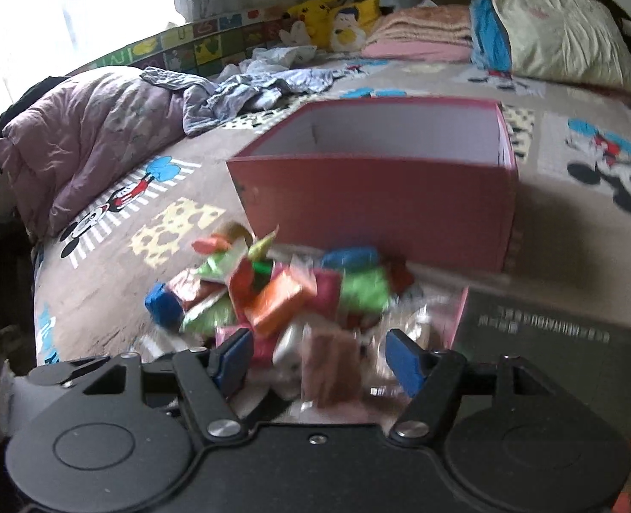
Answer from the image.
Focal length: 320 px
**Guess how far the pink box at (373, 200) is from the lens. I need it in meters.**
Roughly 0.268 m from the viewpoint.

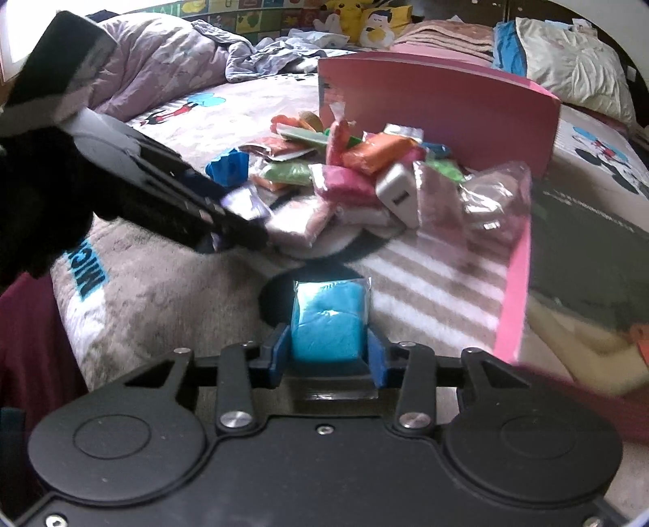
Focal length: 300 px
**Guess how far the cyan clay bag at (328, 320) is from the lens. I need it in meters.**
Roughly 0.125 m from the viewpoint.

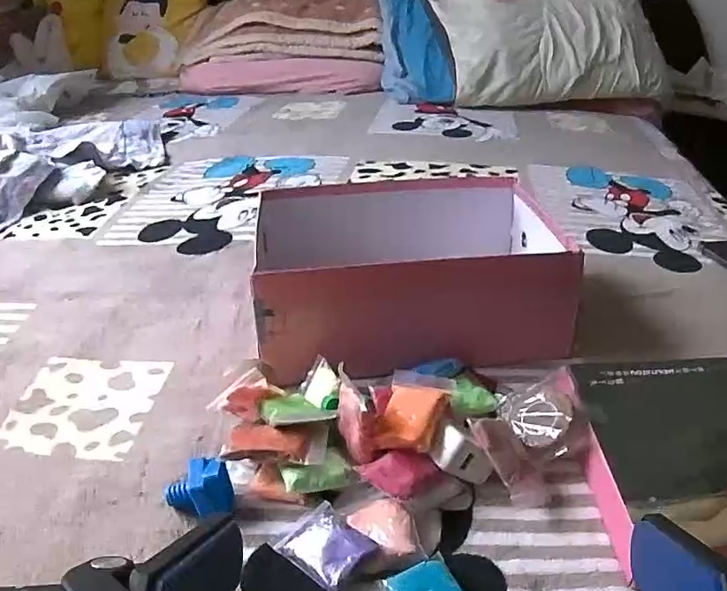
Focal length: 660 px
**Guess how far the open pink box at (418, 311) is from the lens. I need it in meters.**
Roughly 0.544 m from the viewpoint.

